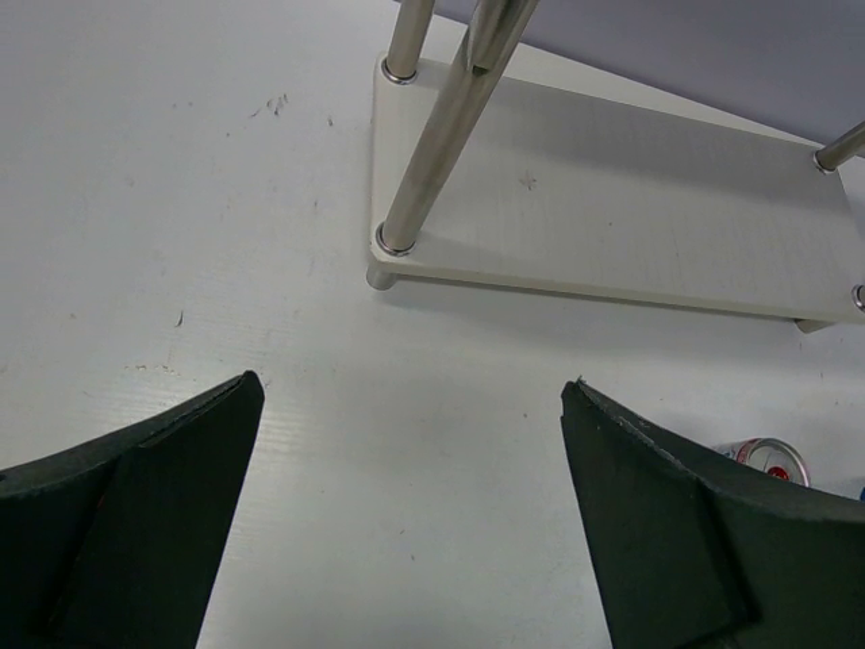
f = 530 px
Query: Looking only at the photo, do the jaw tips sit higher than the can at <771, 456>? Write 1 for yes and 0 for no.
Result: 1
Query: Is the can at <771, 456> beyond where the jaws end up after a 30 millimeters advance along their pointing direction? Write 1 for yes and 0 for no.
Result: 1
